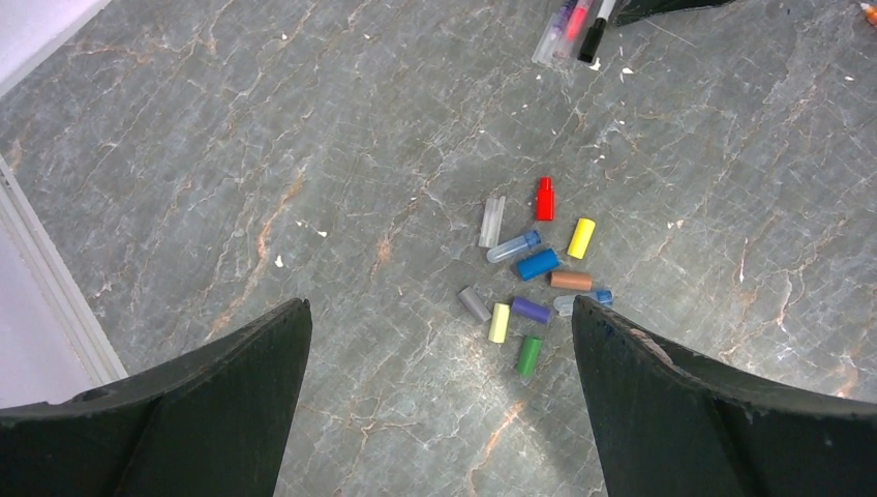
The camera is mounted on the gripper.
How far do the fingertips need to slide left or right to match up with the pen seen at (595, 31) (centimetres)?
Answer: Right 12 cm.
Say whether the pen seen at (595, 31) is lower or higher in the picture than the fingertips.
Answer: Higher.
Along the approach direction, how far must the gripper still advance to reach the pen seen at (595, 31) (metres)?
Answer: Approximately 0.28 m.
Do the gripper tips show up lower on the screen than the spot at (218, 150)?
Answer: Yes.
